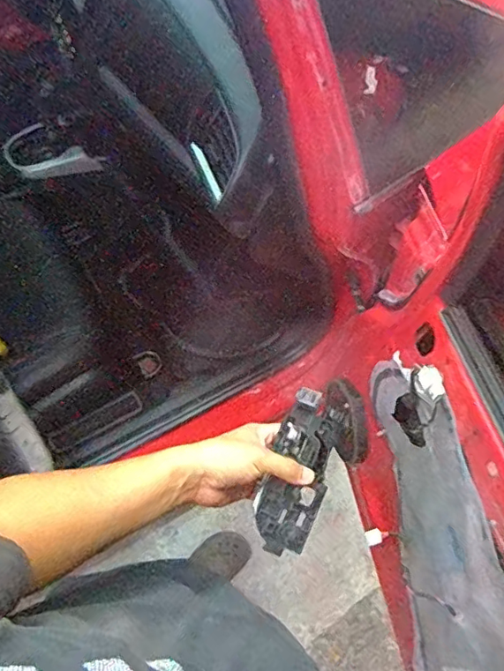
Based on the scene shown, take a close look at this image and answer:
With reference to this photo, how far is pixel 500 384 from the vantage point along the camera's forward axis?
0.613 m

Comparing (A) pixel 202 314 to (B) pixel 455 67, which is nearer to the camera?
(B) pixel 455 67

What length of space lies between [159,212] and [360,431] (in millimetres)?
649

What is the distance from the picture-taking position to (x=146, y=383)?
125.8 centimetres

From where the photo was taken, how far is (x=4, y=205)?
1.087m

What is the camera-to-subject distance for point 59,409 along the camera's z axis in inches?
43.95

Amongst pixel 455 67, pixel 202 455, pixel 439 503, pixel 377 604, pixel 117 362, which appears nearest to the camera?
pixel 202 455

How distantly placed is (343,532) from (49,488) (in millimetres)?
1127

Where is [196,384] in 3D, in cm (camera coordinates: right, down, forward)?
(-13.4, 11.9, 124.7)

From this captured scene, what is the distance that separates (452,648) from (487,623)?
14.7 centimetres

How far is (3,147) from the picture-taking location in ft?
3.557

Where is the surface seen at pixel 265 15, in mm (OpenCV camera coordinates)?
(13, -327, 533)

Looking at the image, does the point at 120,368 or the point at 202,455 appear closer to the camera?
the point at 202,455

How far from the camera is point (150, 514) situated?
517 millimetres

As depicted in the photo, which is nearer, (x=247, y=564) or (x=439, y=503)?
(x=439, y=503)

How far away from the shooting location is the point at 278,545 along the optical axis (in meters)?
0.551

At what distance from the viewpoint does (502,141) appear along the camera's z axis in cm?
36.3

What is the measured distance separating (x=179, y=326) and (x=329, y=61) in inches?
31.31

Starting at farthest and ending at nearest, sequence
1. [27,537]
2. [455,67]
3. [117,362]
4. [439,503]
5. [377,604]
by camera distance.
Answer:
[377,604], [117,362], [439,503], [455,67], [27,537]

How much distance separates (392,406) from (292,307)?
0.493 m

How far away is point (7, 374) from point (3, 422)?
96 millimetres

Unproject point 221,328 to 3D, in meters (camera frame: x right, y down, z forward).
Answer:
(-0.075, -0.017, 1.300)

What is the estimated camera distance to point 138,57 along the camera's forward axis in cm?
95.6
